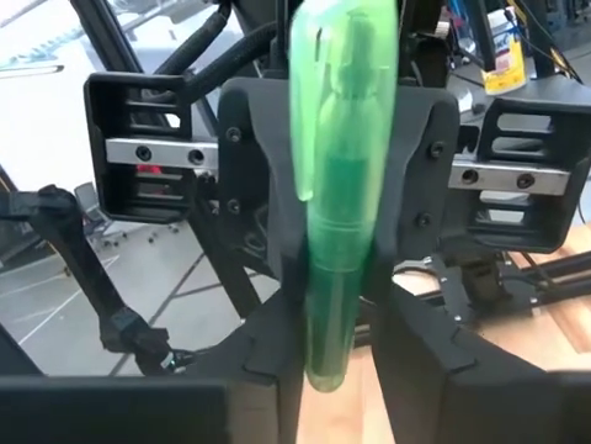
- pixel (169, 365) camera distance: 76.1 cm
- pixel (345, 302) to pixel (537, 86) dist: 123.5 cm
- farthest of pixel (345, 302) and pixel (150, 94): pixel (150, 94)
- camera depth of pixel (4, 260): 500.8 cm
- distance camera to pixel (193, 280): 357.8 cm
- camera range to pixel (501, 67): 109.5 cm
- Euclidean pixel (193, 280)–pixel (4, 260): 309.6 cm
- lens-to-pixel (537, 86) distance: 106.5 cm
